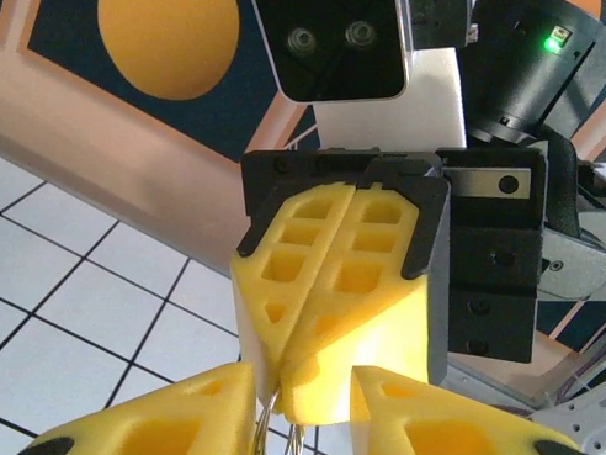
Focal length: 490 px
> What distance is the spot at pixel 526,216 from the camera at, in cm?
15.6
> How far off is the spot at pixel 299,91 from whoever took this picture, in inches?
6.1
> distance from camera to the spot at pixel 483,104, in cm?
21.1
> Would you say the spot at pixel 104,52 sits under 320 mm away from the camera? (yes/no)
No.
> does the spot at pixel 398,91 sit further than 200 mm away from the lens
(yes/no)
No.
